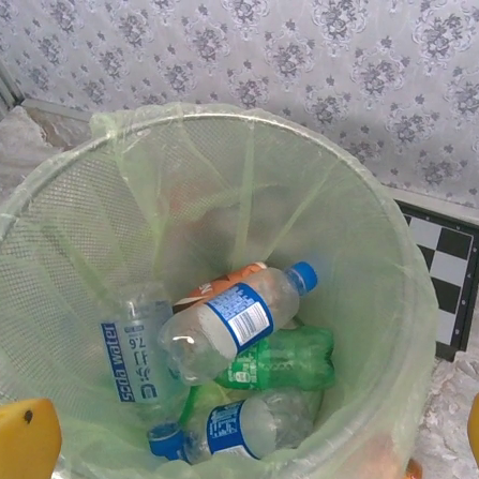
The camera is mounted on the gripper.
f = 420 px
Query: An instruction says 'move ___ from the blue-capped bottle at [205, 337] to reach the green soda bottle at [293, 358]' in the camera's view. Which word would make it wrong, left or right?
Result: left
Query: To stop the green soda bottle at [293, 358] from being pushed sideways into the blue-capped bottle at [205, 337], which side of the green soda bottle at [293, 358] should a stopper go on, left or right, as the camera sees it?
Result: left
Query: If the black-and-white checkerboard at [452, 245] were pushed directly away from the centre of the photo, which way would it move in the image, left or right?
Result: right
